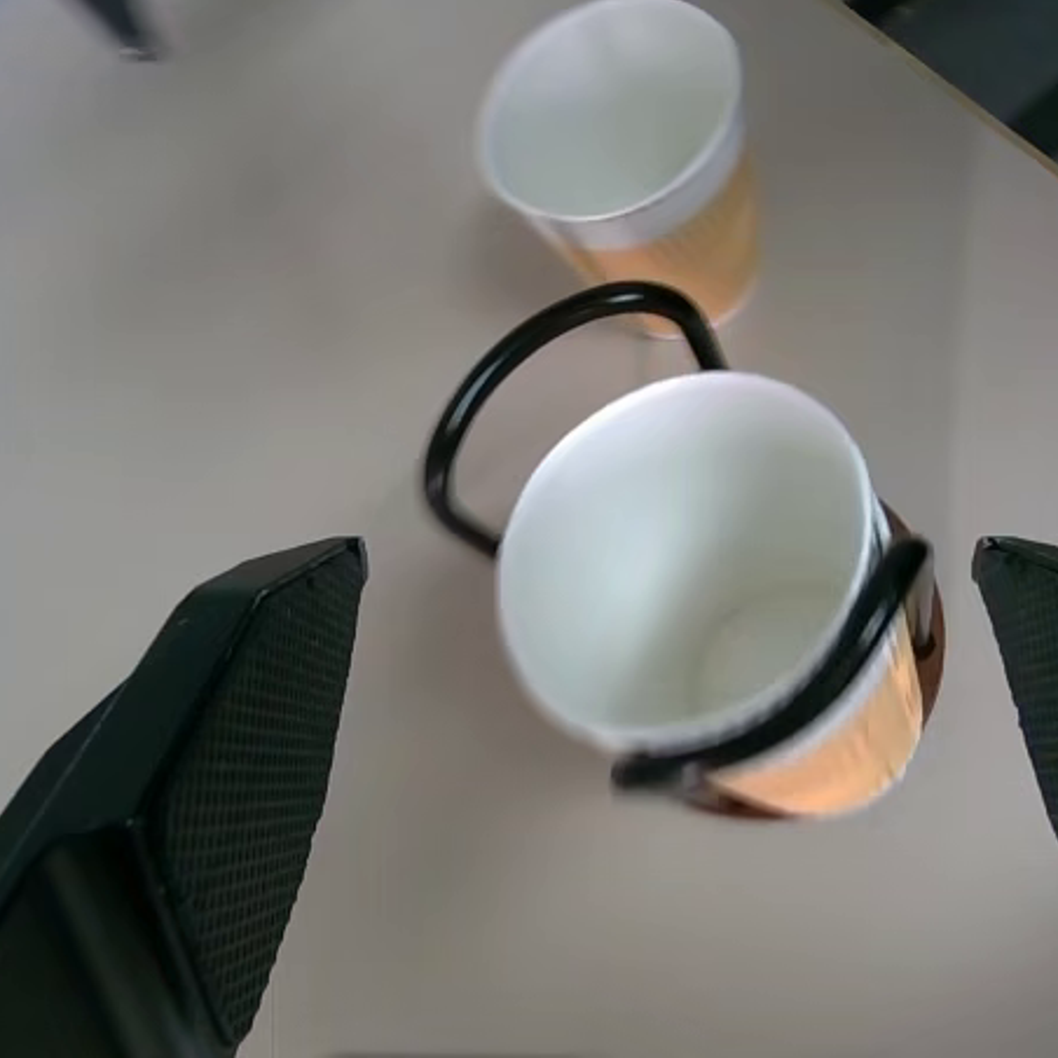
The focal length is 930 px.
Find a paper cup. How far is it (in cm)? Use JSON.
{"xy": [612, 127], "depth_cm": 26.8}
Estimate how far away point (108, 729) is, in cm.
6.4
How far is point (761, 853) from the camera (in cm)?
24.9
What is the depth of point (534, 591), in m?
0.187
